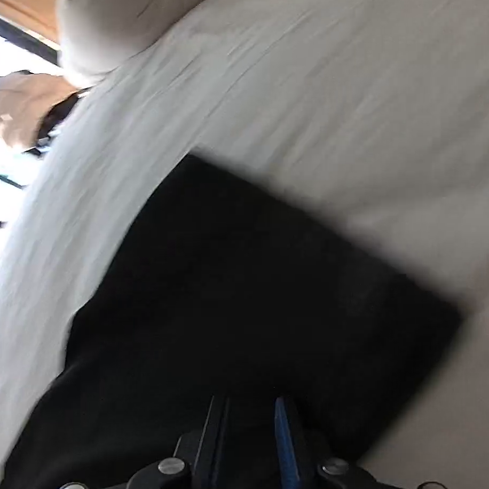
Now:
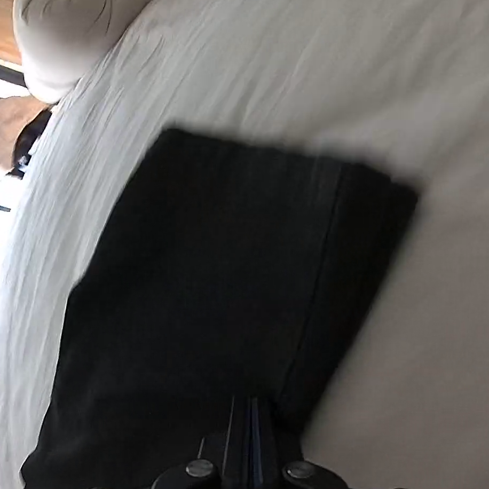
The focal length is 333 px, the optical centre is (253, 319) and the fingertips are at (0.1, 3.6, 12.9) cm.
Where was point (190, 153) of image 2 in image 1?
[215, 191]
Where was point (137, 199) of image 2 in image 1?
[152, 220]
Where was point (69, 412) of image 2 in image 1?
[57, 427]
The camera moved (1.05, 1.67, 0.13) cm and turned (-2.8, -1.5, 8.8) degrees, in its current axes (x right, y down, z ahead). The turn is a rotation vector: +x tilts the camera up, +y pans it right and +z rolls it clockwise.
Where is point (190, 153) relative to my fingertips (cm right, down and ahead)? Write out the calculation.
In image 1: (215, 191)
Lens distortion: too large to triangulate
Depth: about 19.3 cm
Right of the camera: about -4.1 cm
Down from the camera: about -10.8 cm
From the fingertips = (right, down, depth) - fingertips = (-4.1, -10.8, 19.3) - (0.1, 3.6, 12.9) = (-4.2, -14.4, 6.4) cm
Between the fingers? no
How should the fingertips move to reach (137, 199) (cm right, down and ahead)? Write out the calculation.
In image 1: (152, 220)
Lens distortion: too large to triangulate
Depth: about 20.2 cm
Right of the camera: about -7.7 cm
Down from the camera: about -8.0 cm
From the fingertips = (right, down, depth) - fingertips = (-7.7, -8.0, 20.2) - (0.1, 3.6, 12.9) = (-7.8, -11.6, 7.3) cm
Between the fingers? no
